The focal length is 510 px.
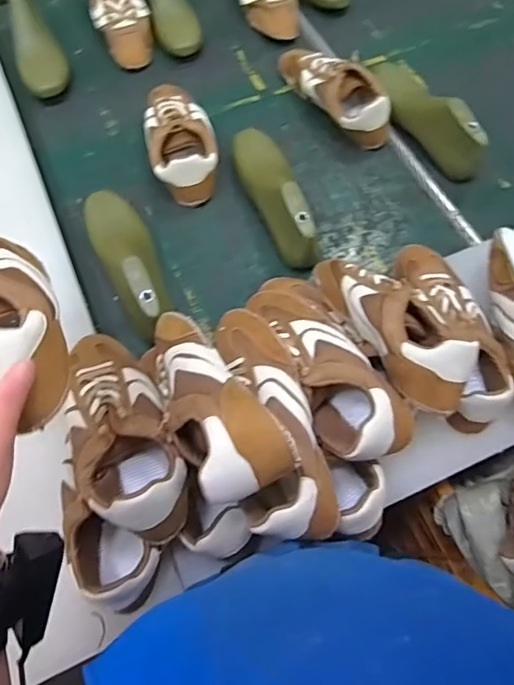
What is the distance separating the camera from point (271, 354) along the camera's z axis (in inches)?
20.82

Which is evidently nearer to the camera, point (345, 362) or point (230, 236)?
point (345, 362)

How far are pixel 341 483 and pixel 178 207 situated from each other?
46.0 centimetres

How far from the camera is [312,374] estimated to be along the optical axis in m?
0.523

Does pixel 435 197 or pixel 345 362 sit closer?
pixel 345 362

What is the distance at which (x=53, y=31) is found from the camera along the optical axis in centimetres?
87.7

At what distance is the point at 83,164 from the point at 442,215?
22.31 inches

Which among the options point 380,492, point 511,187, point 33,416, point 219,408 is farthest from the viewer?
point 511,187

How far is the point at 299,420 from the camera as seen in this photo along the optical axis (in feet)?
1.594

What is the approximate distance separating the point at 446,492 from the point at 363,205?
0.423 m

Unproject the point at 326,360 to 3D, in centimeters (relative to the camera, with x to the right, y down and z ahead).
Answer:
(7.0, 1.7, 52.8)

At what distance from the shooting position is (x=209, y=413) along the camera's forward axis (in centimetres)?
41.6

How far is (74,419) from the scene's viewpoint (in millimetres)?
510

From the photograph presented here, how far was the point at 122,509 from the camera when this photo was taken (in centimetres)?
43.8

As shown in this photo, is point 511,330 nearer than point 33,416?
No

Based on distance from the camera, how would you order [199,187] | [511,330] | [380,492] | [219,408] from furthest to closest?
[199,187], [511,330], [380,492], [219,408]

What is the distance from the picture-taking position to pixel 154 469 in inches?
20.75

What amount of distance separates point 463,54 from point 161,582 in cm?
113.0

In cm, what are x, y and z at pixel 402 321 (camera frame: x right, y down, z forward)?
(14.7, -2.3, 52.5)

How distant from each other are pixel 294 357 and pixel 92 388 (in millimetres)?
214

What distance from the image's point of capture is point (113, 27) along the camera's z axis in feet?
2.749

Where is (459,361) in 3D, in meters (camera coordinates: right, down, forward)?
(0.193, 0.017, 0.503)

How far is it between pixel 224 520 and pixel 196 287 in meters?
0.339
